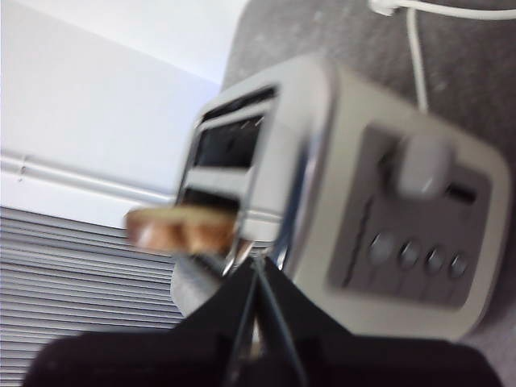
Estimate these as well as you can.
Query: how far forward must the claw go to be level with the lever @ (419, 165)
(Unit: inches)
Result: 2.1 inches
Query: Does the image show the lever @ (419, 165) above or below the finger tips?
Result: above
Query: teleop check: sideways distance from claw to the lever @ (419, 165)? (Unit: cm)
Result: right by 7.5 centimeters
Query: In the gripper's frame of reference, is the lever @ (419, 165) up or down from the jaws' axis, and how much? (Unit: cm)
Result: up by 2.1 centimeters
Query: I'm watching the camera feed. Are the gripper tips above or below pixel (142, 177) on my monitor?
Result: below
